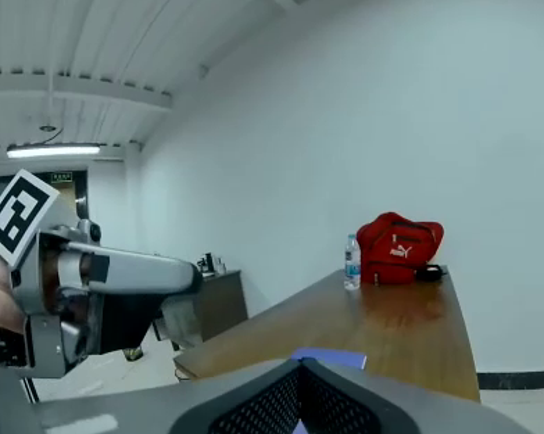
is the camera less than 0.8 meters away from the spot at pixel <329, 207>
no

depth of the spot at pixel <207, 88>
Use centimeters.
200.3

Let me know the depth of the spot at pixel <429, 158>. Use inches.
32.4

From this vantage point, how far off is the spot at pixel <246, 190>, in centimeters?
162.4

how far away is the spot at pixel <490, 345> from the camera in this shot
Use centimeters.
55.4

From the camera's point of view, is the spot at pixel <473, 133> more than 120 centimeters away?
no

